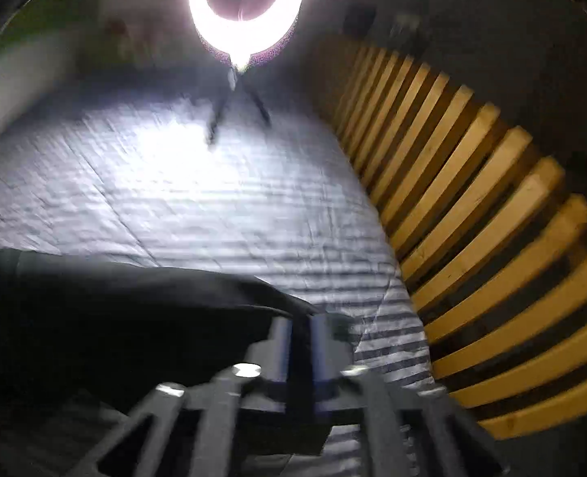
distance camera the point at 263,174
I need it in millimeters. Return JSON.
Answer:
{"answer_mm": 419}
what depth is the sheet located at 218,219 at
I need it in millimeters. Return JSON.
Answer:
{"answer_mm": 331}
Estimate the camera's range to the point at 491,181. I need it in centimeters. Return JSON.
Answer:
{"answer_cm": 22.2}
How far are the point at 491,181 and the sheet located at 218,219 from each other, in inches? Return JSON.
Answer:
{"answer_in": 13.9}
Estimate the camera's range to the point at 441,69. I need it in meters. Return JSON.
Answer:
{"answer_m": 0.275}
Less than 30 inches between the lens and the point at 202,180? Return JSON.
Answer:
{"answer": true}
